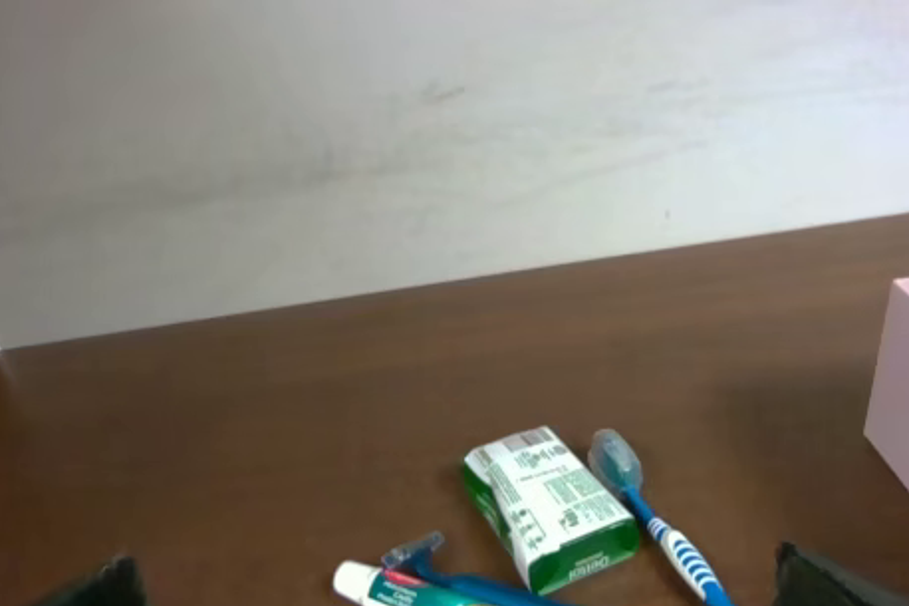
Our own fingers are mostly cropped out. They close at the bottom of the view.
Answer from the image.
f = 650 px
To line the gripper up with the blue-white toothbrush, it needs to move 0.08 metres right.
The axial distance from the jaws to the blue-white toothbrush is 0.21 metres.
